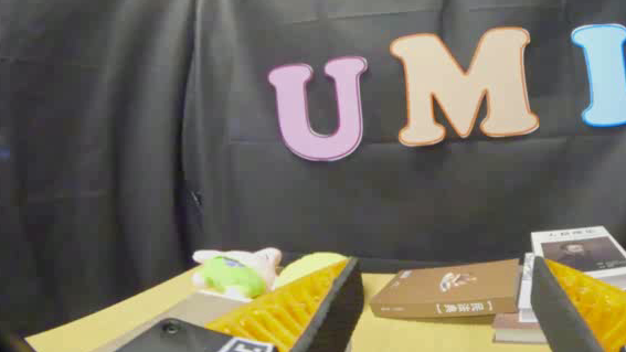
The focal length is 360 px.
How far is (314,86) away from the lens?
98.6 centimetres

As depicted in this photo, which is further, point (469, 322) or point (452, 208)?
point (452, 208)

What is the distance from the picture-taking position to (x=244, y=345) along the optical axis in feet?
0.29

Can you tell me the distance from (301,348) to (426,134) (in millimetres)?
864

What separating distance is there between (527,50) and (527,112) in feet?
0.62

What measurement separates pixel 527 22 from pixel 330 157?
2.224ft

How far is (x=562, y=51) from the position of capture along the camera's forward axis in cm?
70.1

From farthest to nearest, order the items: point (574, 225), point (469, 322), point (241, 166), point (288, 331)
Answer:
point (241, 166) → point (574, 225) → point (469, 322) → point (288, 331)

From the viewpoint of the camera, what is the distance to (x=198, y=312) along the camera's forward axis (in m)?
0.45

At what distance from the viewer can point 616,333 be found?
0.222ft

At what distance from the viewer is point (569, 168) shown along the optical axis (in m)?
0.75

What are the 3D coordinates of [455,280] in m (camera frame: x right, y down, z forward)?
(0.237, 0.224, 0.593)

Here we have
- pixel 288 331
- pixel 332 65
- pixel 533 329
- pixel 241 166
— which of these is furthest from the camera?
pixel 241 166

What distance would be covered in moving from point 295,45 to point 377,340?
0.87 metres

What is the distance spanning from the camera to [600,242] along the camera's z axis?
19.13 inches

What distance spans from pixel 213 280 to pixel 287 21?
2.659 ft

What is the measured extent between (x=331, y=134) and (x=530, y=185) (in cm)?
55.4

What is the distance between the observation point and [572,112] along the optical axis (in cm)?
72.1

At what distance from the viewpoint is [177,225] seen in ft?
3.89

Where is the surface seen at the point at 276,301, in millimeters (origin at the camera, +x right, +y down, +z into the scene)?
(-17, 51, 124)

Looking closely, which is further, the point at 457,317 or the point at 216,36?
the point at 216,36

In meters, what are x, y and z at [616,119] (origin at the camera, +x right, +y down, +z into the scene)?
(0.757, -0.147, 0.669)

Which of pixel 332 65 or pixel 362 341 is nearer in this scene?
pixel 362 341
